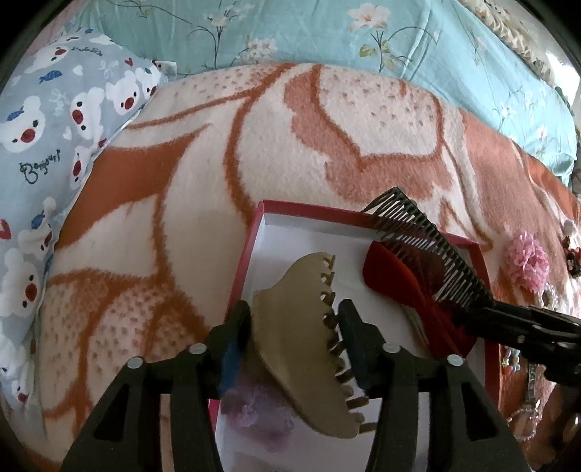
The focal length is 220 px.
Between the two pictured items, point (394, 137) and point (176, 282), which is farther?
point (394, 137)

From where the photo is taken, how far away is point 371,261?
16.3 cm

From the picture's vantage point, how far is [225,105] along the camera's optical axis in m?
0.24

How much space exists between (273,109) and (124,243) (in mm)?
229

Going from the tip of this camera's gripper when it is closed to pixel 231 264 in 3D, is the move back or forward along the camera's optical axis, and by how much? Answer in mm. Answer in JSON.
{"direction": "forward", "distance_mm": 41}

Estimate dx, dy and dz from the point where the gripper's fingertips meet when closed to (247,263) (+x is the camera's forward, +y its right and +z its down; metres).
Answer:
(0.022, -0.031, -0.024)

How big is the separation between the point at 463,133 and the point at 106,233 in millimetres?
513

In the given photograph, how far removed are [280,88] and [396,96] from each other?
0.17m

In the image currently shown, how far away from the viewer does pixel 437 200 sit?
22.5cm

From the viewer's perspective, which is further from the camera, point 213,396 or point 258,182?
point 258,182

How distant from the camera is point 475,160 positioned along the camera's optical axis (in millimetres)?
268

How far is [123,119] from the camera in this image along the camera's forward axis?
22.0cm

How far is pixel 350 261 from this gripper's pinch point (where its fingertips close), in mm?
69

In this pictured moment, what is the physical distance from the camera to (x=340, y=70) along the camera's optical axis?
0.25 metres

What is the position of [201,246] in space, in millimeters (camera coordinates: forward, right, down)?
(177, -77, -2)

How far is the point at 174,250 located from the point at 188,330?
0.07 meters

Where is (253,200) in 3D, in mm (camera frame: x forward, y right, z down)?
(202, -37, -43)

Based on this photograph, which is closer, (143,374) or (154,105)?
(143,374)

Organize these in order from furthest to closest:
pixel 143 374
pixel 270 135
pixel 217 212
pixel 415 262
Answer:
pixel 270 135 > pixel 217 212 > pixel 415 262 > pixel 143 374

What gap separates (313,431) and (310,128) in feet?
0.96

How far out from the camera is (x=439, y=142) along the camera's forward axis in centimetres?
26.6

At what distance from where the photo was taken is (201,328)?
0.14 metres

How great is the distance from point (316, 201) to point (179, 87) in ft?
0.95

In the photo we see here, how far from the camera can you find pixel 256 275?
164 millimetres

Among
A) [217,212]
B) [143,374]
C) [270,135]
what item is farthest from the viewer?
[270,135]

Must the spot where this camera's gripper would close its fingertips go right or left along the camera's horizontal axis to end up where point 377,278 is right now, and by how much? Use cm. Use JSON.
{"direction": "right", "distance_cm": 6.3}

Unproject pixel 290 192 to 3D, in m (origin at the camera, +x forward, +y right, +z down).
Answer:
(0.209, -0.003, -0.052)
